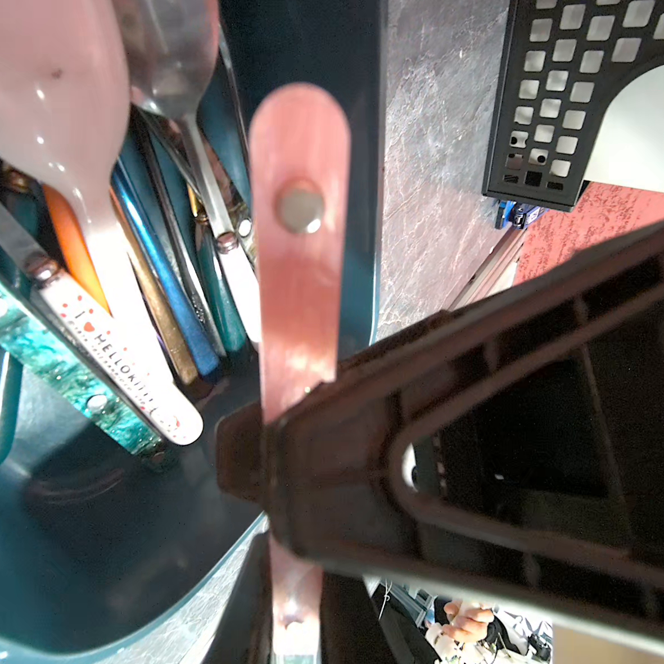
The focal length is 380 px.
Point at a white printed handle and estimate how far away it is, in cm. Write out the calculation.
Position in the image: (154, 397)
Opposite edges: (52, 280), (194, 440)
Size in the image = sqrt((194 - 52)^2 + (440 - 280)^2) = 214 px
Actual size ≈ 7.9 cm
Depth = focal length * actual size / size in the image = 380 * 7.9 / 214 = 14.0 cm
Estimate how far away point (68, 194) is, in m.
0.10
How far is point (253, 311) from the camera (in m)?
0.18
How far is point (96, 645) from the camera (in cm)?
11.5
